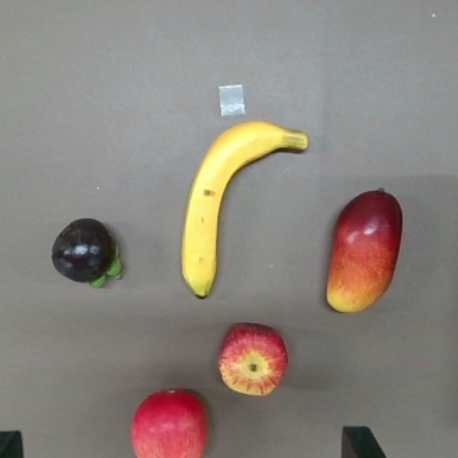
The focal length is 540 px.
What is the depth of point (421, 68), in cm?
53.3
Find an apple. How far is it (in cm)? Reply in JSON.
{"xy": [254, 350], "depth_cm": 50.3}
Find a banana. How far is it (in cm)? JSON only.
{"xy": [254, 139], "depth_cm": 51.6}
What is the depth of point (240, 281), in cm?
55.8
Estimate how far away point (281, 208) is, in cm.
55.0
